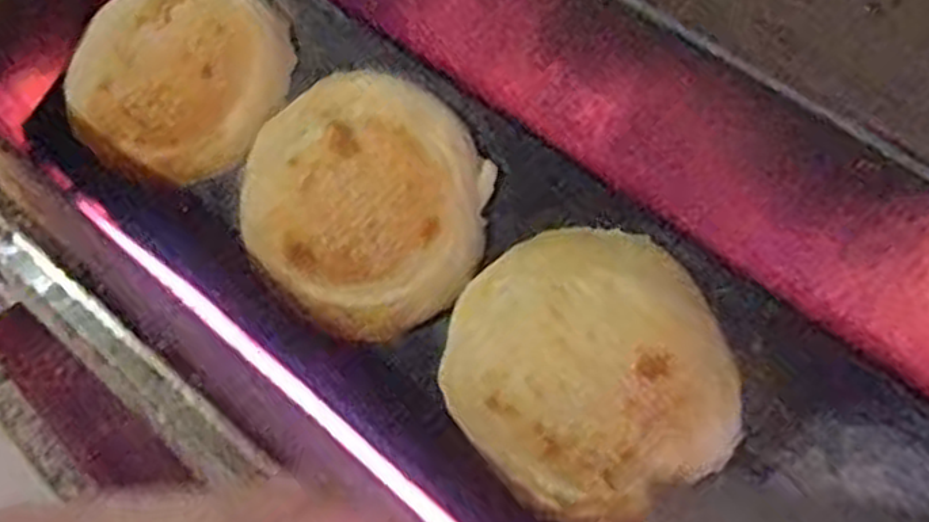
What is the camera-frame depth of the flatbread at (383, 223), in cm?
53.0
